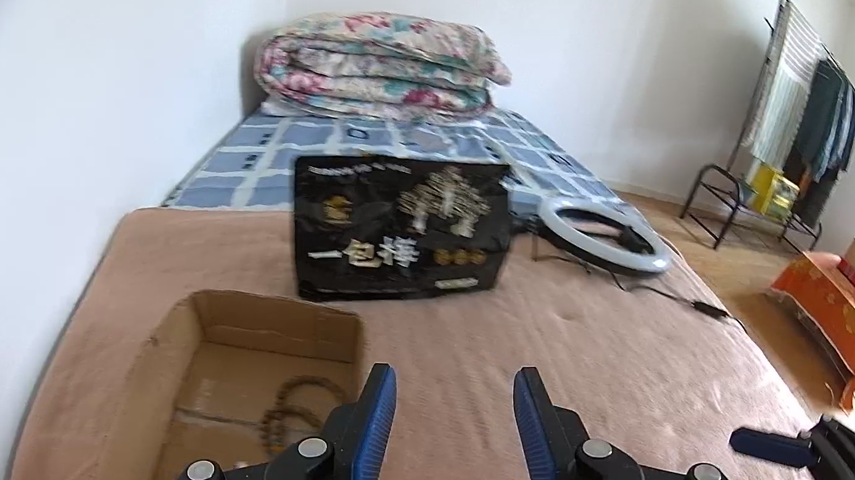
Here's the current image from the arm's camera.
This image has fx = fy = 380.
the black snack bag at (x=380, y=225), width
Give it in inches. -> around 5.9 in
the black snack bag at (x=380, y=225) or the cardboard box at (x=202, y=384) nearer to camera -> the cardboard box
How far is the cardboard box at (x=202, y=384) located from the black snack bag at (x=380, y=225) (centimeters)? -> around 23.3 cm
